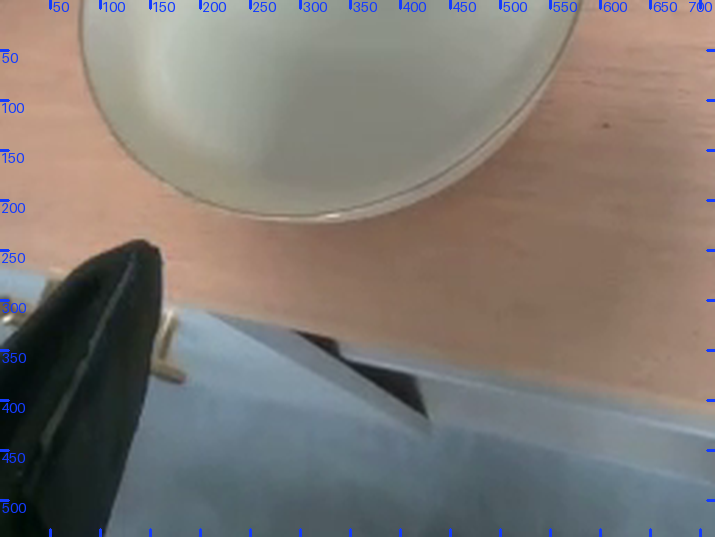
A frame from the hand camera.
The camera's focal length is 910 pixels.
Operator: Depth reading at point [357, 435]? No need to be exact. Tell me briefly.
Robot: The z-distance from the camera to point [357, 435] is 103cm.
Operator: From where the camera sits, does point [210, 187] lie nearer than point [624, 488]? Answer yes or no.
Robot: Yes.
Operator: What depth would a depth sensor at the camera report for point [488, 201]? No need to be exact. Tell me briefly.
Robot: Looking through the camera, point [488, 201] is about 23cm away.
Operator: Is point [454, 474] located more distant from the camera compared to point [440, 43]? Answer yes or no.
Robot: Yes.
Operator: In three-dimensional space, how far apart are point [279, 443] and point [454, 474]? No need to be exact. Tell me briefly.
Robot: The distance from point [279, 443] to point [454, 474] is 21cm.
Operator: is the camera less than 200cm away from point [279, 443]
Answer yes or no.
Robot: Yes.
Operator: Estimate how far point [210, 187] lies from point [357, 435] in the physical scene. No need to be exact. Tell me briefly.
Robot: A straight line from point [357, 435] to point [210, 187] would be 83cm long.
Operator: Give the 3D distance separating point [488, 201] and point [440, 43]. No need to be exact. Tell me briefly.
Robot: The distance from point [488, 201] to point [440, 43] is 4cm.
